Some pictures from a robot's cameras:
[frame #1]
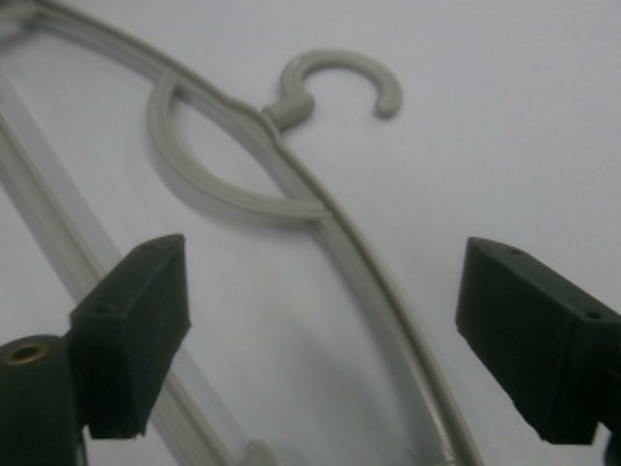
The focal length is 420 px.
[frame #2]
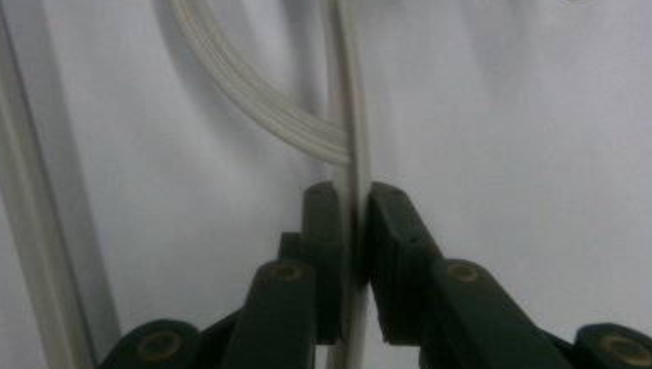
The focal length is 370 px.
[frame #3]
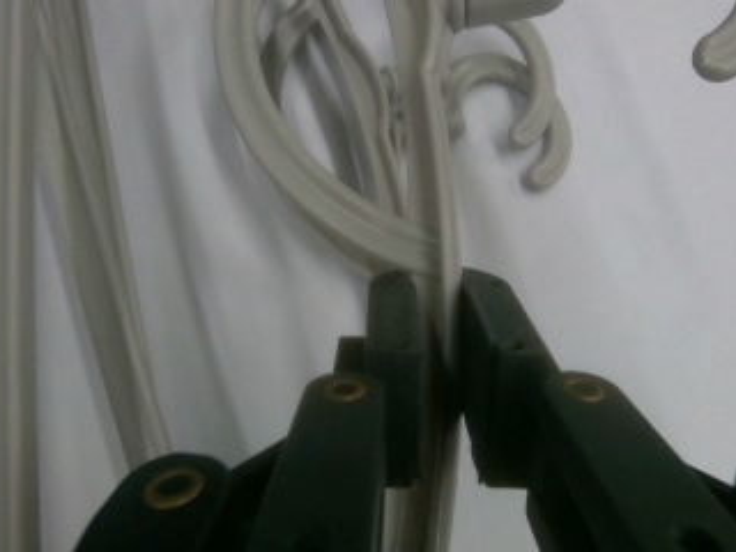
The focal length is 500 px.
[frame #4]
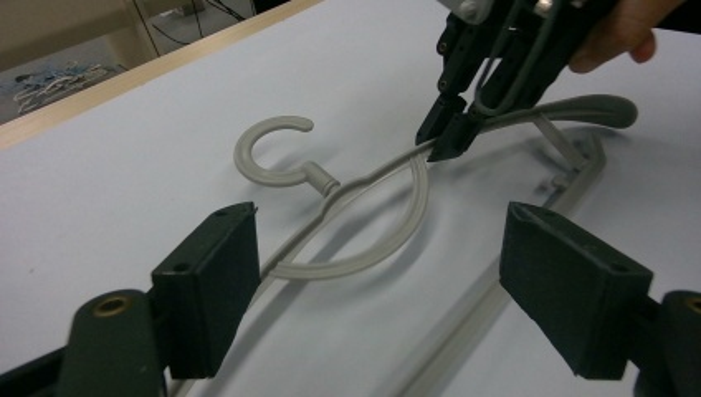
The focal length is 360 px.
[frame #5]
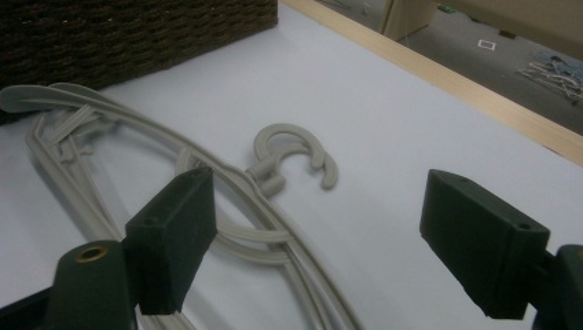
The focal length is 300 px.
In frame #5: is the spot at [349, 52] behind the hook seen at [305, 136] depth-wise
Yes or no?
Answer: Yes
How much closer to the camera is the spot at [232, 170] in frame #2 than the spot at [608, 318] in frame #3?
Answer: 8.5 cm
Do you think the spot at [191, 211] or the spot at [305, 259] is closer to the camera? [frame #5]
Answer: The spot at [191, 211]
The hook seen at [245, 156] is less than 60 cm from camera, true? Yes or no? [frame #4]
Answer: Yes
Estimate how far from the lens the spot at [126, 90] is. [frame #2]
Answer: About 11.1 cm
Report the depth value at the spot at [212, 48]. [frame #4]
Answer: About 46.0 cm
